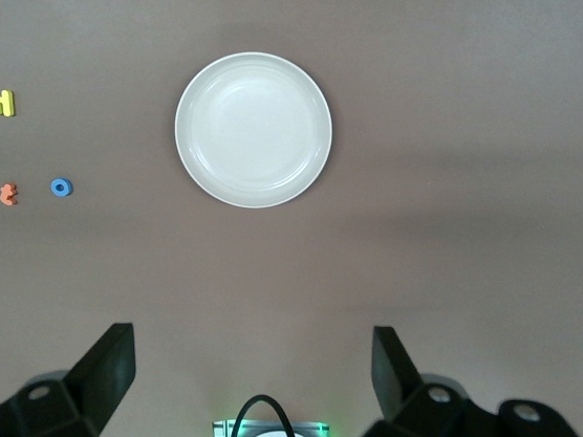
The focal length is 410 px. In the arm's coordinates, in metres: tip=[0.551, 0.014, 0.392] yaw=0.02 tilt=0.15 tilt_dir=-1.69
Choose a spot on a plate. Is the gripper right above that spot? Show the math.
Plate: pixel (254, 123)
Going straight down, the gripper lands at: (278, 153)
Error right in the picture: about -0.031 m
Error up in the picture: about 0.042 m
Picture right, in the arm's axes = (cos(yaw), sin(yaw)) = (cos(0.02), sin(0.02)) = (1.000, 0.020)
Picture up, in the arm's axes = (-sin(yaw), cos(yaw)) = (-0.020, 1.000)
Move = error right * picture right + error up * picture up = -0.031 * (1.000, 0.020) + 0.042 * (-0.020, 1.000) = (-0.032, 0.041) m
Target = tip + move = (0.551, 0.014) + (-0.032, 0.041) = (0.519, 0.055) m
Length of the move = sqrt((-0.032)^2 + 0.041^2) = 0.052 m
Lined up (within 0.02 m)? 0.052 >= 0.02, so no
